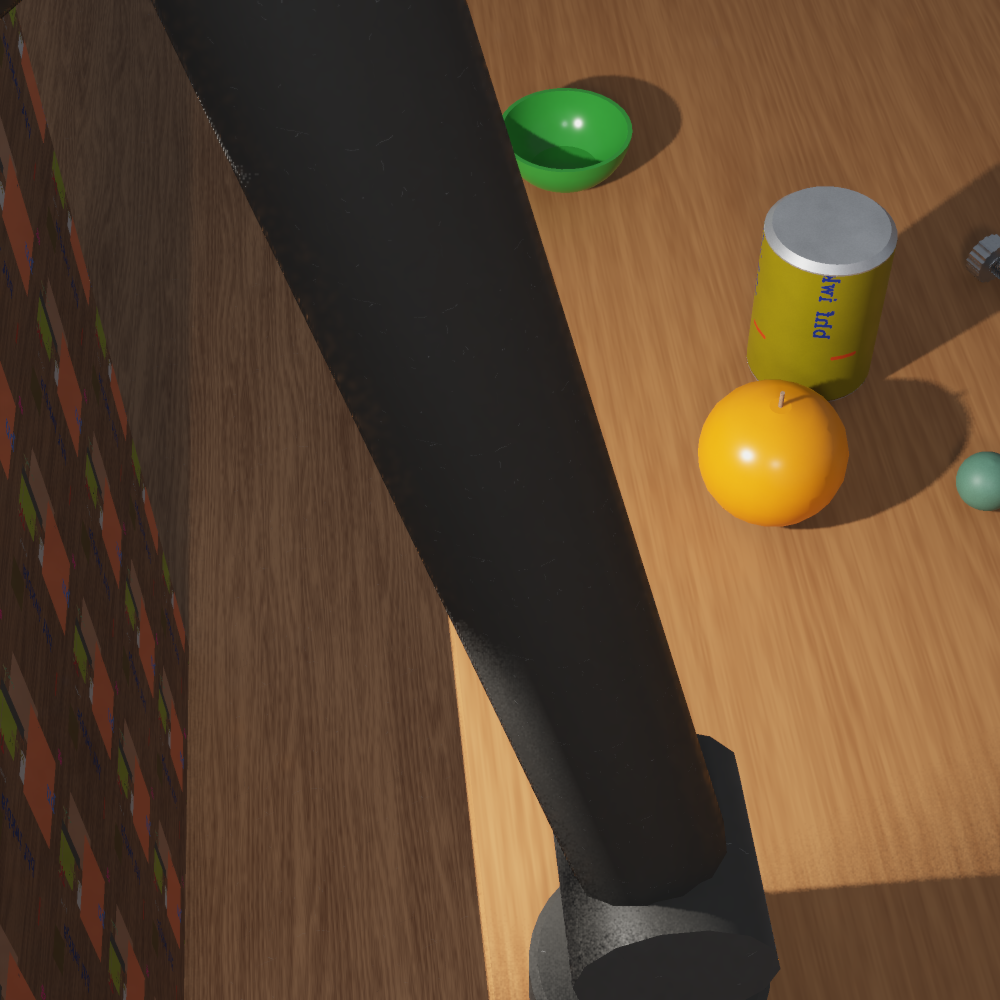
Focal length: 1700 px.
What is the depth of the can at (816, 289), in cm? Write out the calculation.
True span ≈ 7.2 cm
Endpoints: (757, 277), (882, 304)
Span in the image = √((882 − 757)² + (304 − 277)²) = 128 px
Depth = focal length × true span / span in the image = 1700 × 7.2 / 128 = 95.6 cm
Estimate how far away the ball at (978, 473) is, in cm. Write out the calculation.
True span ≈ 3.2 cm
Endpoints: (978, 452), (978, 509)
Span in the image = 509 − 452 = 57 px
Depth = focal length × true span / span in the image = 1700 × 3.2 / 57 = 95.4 cm
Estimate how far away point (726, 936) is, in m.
0.637
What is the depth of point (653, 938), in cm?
63.3
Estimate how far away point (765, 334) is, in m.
0.985
